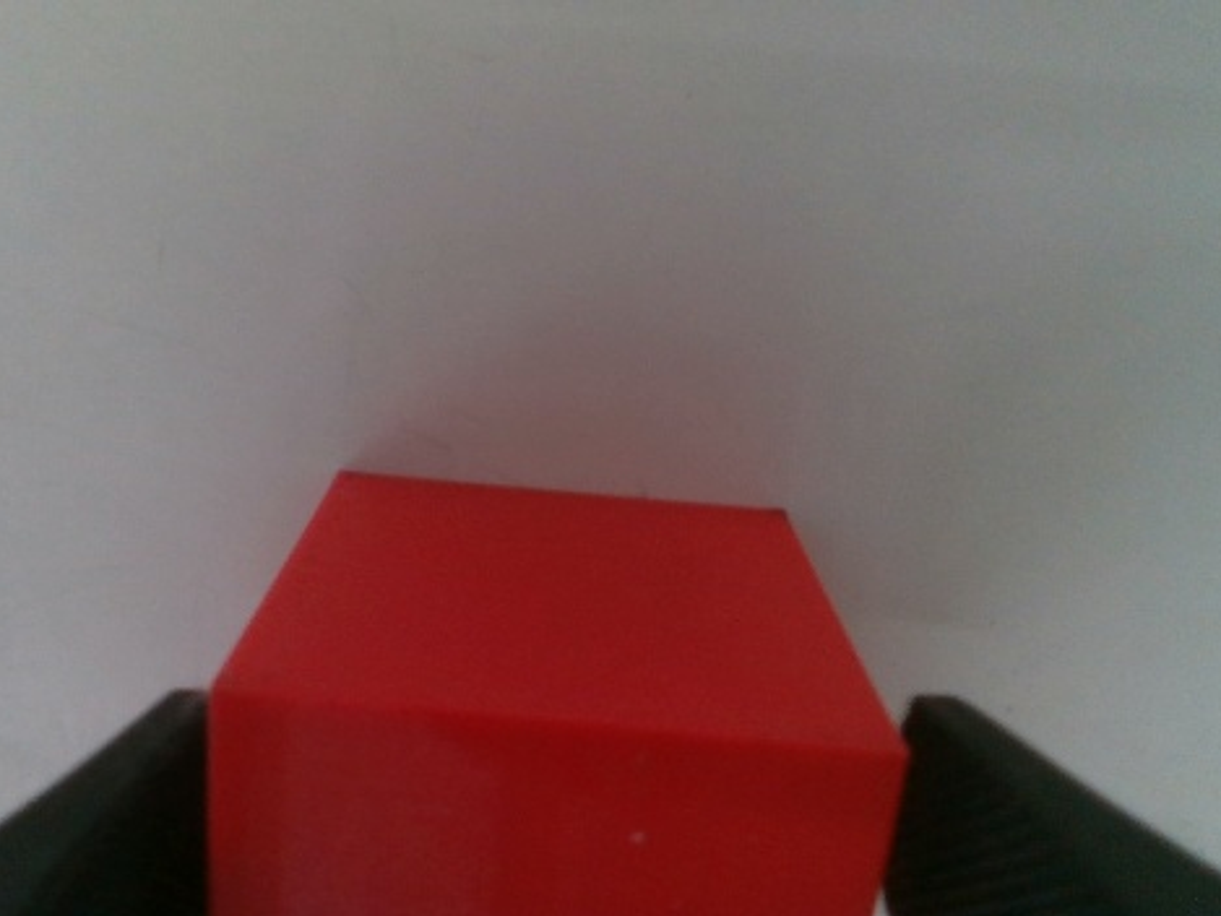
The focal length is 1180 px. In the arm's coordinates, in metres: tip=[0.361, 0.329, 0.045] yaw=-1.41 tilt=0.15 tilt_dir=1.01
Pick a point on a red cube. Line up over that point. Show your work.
Red cube: at (555, 703)
Spot straight below the gripper: (554, 780)
Error right in the picture: about 0.001 m
Error up in the picture: about 0.020 m
Picture right, in the arm's axes = (cos(yaw), sin(yaw)) = (cos(-1.41), sin(-1.41)) = (0.160, -0.987)
Picture up, in the arm's axes = (-sin(yaw), cos(yaw)) = (0.987, 0.160)
Move = error right * picture right + error up * picture up = 0.001 * (0.160, -0.987) + 0.020 * (0.987, 0.160) = (0.020, 0.002) m
Goal = tip + move = (0.361, 0.329) + (0.020, 0.002) = (0.381, 0.331) m
Length of the move = sqrt(0.020^2 + 0.002^2) = 0.02010 m
Already lined up (within 0.02 m)? 0.02010 >= 0.02, so no
